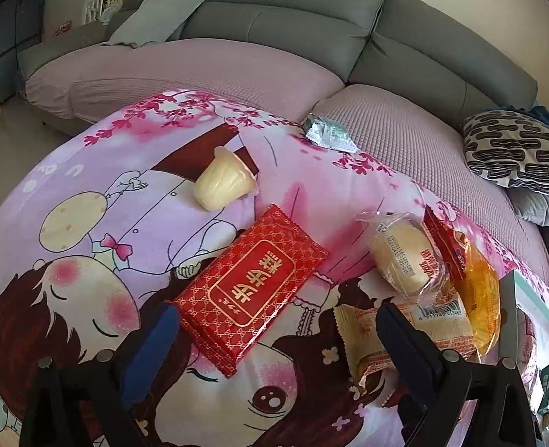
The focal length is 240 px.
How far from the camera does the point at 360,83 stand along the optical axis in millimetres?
722

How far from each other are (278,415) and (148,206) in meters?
0.172

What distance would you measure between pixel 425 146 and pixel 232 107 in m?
0.357

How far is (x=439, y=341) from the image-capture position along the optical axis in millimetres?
102

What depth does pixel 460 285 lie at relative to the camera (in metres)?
0.162

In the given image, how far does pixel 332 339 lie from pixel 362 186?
172 millimetres

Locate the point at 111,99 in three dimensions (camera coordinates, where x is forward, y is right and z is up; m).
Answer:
(0.448, -0.410, 0.322)

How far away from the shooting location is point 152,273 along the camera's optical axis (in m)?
0.143

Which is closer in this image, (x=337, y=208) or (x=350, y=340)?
(x=350, y=340)

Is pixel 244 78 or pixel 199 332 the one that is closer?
pixel 199 332

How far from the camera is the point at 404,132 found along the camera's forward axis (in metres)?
0.399

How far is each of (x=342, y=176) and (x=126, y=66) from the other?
661 mm

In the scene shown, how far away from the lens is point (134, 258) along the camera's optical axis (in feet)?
0.471

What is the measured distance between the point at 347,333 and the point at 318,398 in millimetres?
47

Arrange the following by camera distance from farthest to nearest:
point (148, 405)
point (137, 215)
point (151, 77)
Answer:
point (151, 77) > point (137, 215) > point (148, 405)

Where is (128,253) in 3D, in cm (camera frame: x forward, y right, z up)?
(14.3, -10.1, -1.9)

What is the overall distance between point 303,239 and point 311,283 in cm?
3.6

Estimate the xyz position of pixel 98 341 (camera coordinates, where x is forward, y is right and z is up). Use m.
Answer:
(0.108, -0.112, -0.073)

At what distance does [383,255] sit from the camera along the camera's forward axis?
0.167 metres

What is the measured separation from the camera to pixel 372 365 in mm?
112

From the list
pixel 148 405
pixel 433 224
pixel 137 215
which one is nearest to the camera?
pixel 148 405

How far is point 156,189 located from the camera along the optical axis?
0.588 feet

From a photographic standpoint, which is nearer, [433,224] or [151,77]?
[433,224]
